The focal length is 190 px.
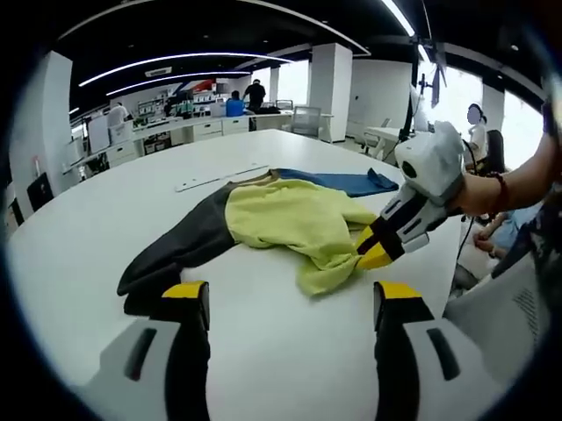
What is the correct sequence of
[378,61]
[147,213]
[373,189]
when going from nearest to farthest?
[147,213] < [373,189] < [378,61]

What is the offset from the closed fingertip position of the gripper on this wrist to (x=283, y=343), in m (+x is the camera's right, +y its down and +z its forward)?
(-0.004, 0.093, 0.032)

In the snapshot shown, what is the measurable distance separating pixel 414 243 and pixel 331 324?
0.434 feet

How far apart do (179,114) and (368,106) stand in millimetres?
5363

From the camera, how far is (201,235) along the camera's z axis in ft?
0.893

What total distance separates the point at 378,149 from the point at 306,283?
245.3 centimetres

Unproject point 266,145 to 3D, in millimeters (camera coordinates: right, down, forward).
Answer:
(-105, -283, 820)

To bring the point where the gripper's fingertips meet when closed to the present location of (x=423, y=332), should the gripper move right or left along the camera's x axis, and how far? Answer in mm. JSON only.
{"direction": "right", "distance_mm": 61}

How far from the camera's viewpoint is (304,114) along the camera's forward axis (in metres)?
2.751

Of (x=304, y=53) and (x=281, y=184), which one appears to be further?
(x=304, y=53)

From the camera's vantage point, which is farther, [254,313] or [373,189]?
[373,189]

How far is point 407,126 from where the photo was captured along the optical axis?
760 millimetres

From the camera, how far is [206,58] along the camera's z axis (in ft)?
13.142

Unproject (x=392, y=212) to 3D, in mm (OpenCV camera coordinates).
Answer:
(138, 8, 221)

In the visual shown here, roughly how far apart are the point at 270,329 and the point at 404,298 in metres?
0.148

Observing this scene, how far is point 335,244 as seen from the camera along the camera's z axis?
249 mm

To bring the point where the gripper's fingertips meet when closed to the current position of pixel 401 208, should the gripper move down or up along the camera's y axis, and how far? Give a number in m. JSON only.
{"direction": "up", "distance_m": 0.048}

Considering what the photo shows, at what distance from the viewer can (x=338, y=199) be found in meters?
0.368

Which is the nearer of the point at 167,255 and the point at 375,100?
the point at 167,255

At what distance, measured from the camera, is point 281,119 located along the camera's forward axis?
122.58 inches

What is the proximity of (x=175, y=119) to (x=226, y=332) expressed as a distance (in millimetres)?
5094

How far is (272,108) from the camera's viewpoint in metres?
2.694

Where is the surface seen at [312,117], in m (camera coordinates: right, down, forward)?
(0.363, -1.429, 2.707)

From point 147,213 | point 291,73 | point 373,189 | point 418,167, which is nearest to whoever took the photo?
point 418,167

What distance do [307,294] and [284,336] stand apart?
64 mm

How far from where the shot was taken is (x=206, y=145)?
827mm

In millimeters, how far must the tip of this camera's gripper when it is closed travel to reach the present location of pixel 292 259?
141
